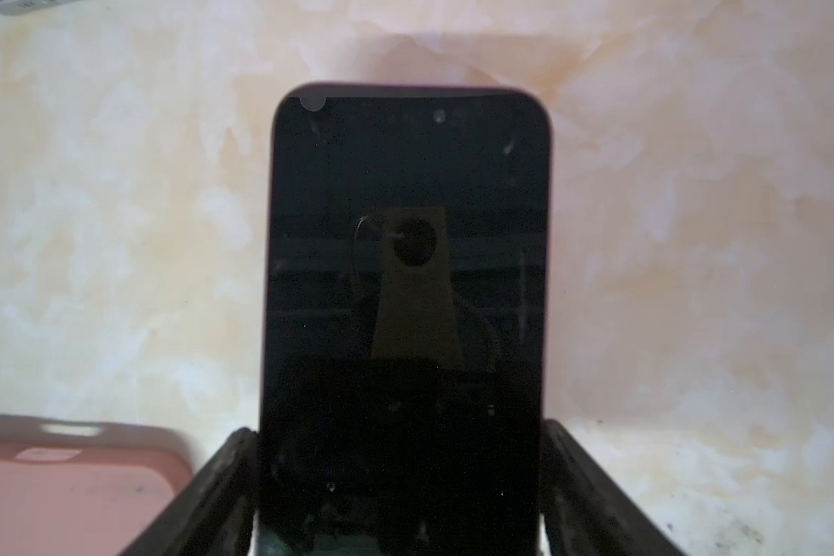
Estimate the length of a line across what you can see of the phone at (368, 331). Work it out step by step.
Actual span ≈ 6.6 cm
Opposite edges: (264, 328), (543, 337)
Span in the image = √((543 − 264)² + (337 − 328)²) = 279 px
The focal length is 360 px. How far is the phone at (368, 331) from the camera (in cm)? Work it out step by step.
Distance from the camera = focal length × actual span ÷ span in the image = 360 × 6.6 ÷ 279 = 8.5 cm
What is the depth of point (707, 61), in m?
0.12
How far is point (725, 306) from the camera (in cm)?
11.7
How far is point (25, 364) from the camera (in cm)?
14.2
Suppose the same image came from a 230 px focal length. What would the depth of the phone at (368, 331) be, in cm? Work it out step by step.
Distance from the camera = focal length × actual span ÷ span in the image = 230 × 6.6 ÷ 279 = 5.4 cm
